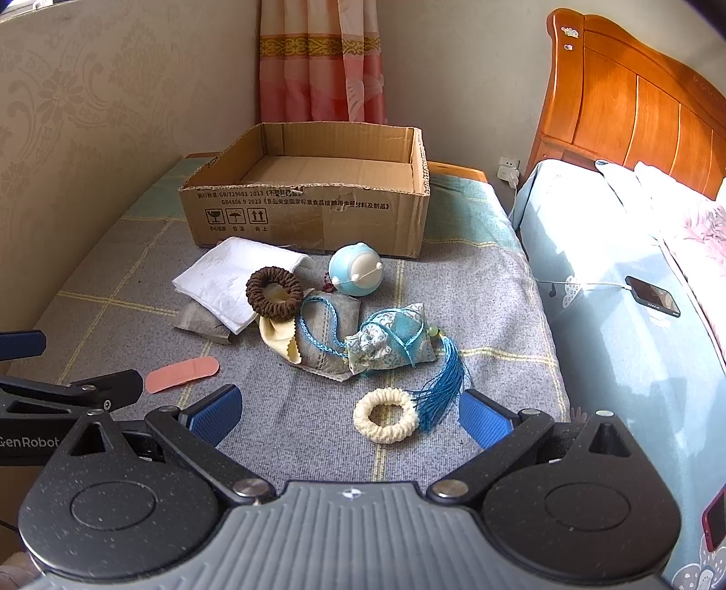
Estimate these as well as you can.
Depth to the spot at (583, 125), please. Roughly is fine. ~83 cm
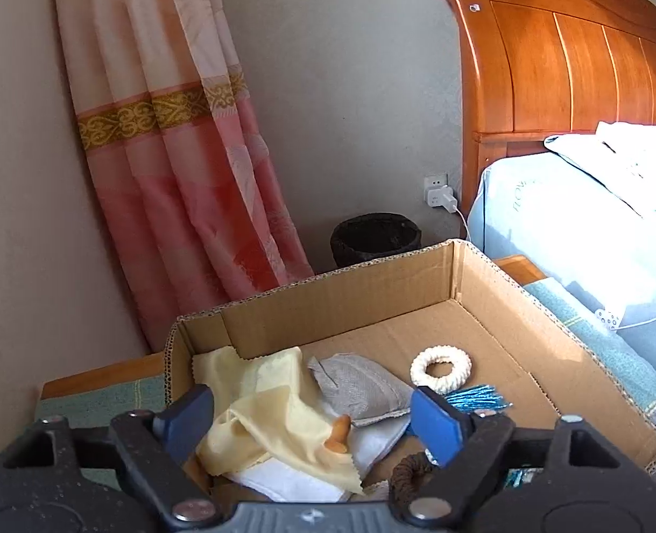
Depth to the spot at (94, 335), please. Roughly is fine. ~51 cm
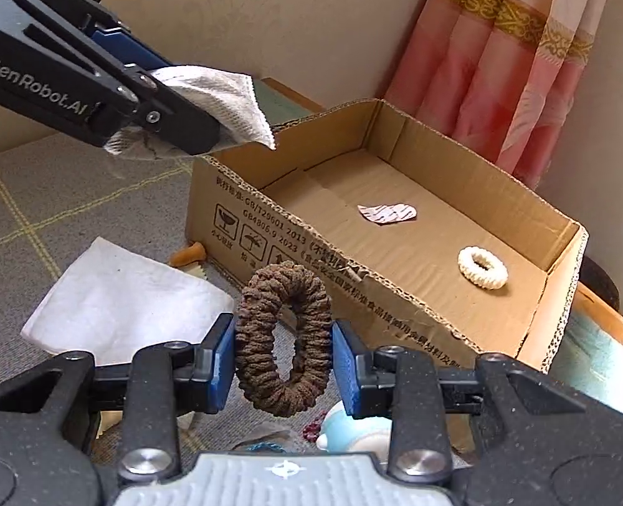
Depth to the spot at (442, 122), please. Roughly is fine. ~84 cm
